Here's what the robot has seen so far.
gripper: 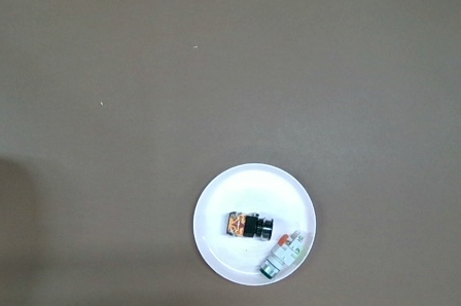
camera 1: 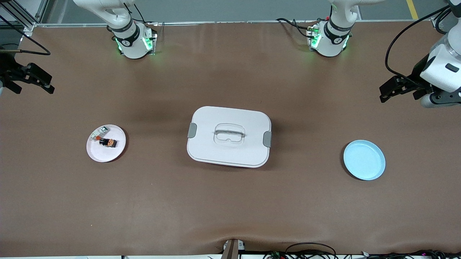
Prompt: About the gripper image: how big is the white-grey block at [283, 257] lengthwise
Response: About 0.083 m

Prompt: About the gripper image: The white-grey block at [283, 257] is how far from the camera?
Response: About 0.583 m

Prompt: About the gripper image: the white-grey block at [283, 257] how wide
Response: About 0.038 m

